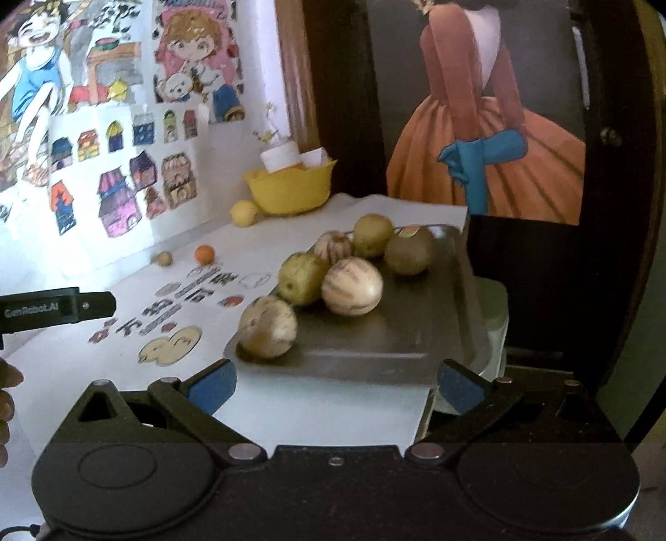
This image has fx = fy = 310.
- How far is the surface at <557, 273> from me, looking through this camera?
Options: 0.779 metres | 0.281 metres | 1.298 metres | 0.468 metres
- 0.779 metres
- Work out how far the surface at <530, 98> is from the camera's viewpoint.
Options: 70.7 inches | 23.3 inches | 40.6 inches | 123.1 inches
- 23.3 inches
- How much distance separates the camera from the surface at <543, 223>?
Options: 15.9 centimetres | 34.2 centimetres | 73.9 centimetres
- 73.9 centimetres
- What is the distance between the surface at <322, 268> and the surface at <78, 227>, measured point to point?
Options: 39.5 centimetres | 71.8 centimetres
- 39.5 centimetres
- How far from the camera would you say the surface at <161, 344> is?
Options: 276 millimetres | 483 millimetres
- 276 millimetres
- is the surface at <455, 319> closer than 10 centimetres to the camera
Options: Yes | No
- No
